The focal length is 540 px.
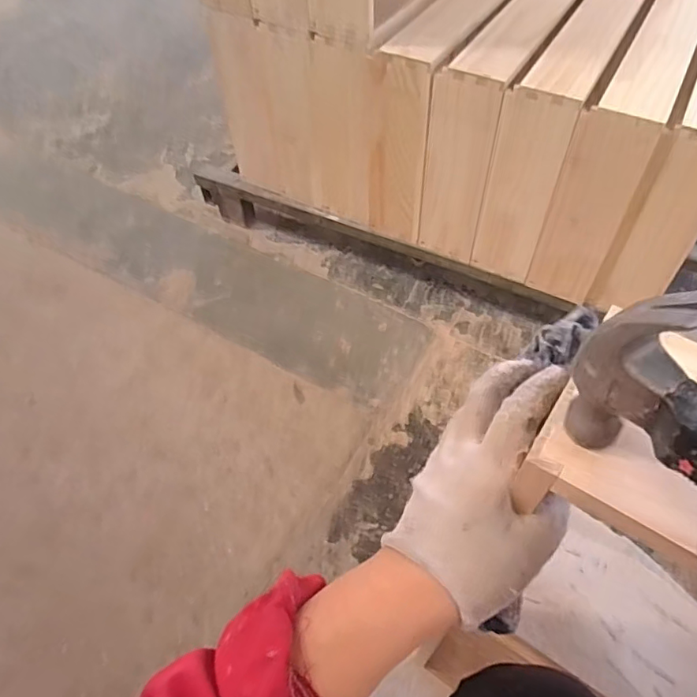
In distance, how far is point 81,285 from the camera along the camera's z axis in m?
1.334

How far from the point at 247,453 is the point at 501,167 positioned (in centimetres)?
68.8

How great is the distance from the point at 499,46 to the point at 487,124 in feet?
0.448

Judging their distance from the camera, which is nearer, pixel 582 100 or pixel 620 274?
pixel 582 100

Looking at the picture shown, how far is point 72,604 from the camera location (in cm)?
86.8

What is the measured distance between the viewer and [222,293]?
129.9 centimetres

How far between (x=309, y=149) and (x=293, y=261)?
288mm

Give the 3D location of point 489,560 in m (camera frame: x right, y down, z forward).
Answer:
(0.068, 0.103, 0.255)

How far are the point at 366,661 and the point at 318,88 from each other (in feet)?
3.347

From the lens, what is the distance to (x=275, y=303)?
1.254 m

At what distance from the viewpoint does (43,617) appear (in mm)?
863

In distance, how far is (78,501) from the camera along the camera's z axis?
98.4 cm

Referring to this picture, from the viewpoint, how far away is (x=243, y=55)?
108.7cm

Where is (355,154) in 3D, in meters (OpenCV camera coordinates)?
(0.015, -0.388, 1.096)

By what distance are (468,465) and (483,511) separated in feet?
0.080

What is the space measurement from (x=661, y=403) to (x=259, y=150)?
1188 mm

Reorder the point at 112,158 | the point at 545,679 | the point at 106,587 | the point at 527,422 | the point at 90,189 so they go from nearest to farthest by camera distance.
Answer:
1. the point at 527,422
2. the point at 545,679
3. the point at 106,587
4. the point at 90,189
5. the point at 112,158

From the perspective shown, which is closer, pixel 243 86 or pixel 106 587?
pixel 106 587

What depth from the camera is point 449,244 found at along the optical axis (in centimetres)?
111.6

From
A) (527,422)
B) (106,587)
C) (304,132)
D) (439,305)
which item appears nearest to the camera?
(527,422)

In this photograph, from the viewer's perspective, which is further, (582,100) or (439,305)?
(439,305)

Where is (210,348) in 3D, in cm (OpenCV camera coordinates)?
(-29.7, 0.1, 118.9)

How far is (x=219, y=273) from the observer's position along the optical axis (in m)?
1.347
